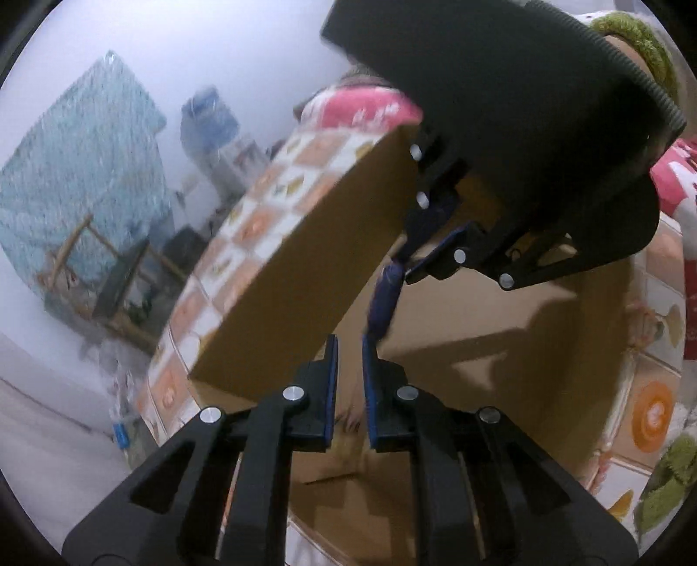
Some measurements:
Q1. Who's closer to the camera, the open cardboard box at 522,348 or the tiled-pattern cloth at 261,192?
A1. the open cardboard box

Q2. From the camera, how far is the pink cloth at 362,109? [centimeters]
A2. 49.8 centimeters

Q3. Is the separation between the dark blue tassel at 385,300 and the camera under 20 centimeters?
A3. yes

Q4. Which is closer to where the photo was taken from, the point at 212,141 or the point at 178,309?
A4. the point at 178,309

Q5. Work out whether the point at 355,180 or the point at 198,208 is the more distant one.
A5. the point at 198,208

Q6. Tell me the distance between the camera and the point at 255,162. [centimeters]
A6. 148.3 centimeters

